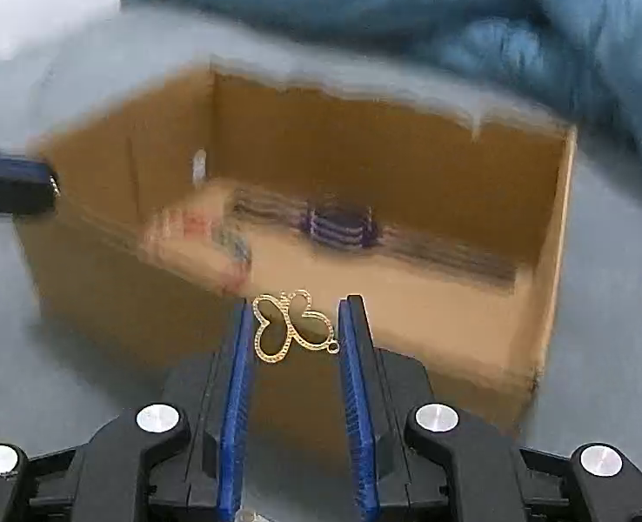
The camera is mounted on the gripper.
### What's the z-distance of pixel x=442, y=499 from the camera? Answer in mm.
71

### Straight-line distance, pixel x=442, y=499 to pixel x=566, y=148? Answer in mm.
314

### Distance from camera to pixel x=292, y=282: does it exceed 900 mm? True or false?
false

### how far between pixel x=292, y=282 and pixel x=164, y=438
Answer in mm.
303

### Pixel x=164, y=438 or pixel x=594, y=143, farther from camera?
pixel x=594, y=143

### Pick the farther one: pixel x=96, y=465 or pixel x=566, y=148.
pixel x=566, y=148

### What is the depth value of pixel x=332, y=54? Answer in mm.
773

